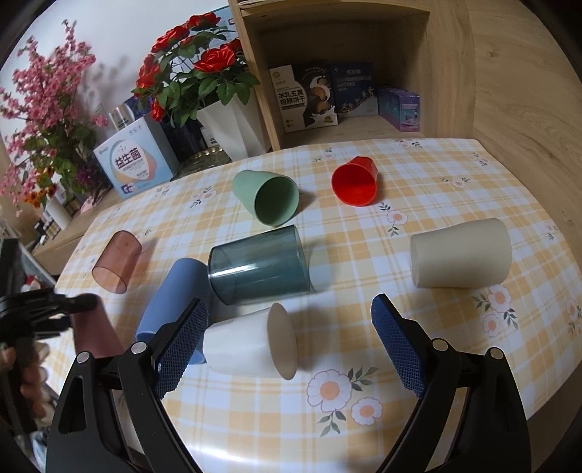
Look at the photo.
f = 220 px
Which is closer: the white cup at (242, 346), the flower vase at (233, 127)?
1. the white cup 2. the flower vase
1.
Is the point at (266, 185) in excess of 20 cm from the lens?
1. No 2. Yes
2.
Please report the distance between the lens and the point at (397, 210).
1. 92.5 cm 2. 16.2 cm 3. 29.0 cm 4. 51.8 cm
3.
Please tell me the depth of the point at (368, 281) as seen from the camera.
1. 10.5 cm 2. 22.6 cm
2.
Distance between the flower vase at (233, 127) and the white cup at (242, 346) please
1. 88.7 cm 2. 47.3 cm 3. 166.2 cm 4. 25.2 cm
2.
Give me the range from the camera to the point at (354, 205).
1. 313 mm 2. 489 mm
1.
